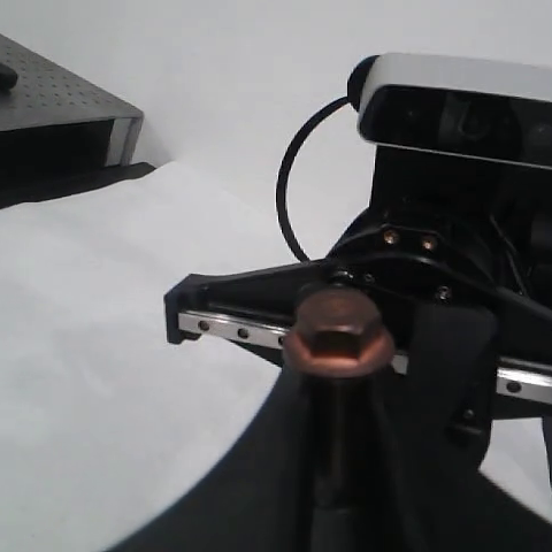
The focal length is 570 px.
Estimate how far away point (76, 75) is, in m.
0.839
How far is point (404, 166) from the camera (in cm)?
19.9
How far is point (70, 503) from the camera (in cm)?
33.7
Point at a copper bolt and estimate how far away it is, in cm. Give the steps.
Location: (337, 338)
Edge pixels: (289, 332), (389, 332)
Size in the image = 389 - 289 = 100 px
True size ≈ 1.9 cm
Depth = focal length * true size / size in the image = 570 * 1.9 / 100 = 10.8 cm
